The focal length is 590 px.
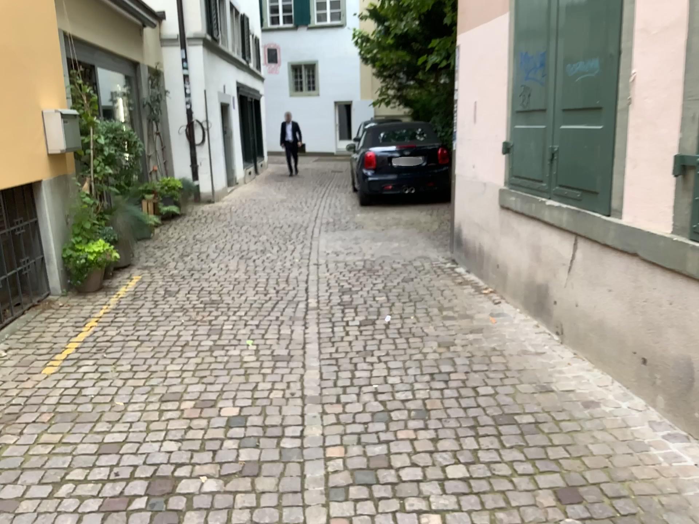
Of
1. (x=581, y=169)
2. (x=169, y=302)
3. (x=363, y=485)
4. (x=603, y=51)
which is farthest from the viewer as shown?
(x=169, y=302)

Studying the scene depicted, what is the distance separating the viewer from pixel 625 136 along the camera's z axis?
117 inches

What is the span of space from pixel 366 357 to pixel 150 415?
132cm

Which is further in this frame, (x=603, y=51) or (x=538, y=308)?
(x=538, y=308)

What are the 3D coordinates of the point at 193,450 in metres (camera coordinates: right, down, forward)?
(-0.68, 0.85, 2.65)

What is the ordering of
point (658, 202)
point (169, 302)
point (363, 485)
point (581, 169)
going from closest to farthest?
point (363, 485) < point (658, 202) < point (581, 169) < point (169, 302)

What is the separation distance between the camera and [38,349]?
3.80 meters

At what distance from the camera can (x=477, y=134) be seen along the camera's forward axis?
494 centimetres

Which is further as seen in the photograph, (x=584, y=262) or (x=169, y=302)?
(x=169, y=302)

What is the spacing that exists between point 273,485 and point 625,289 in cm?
201

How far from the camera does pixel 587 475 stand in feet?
7.81

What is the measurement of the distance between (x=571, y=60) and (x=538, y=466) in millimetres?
2326

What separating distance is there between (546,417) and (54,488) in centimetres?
220

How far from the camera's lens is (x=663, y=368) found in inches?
107

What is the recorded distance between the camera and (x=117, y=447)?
8.79 ft

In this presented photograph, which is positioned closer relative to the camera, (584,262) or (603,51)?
(603,51)

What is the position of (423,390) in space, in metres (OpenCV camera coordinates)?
(0.43, 0.69, 3.19)

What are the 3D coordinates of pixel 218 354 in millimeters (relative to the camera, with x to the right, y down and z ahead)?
(-796, 589, 3734)

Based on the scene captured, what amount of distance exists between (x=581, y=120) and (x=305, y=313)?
236 cm

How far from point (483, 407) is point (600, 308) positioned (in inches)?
35.9

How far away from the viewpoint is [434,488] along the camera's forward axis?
92.5 inches

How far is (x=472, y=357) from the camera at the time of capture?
358cm

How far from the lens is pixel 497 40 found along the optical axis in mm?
4496
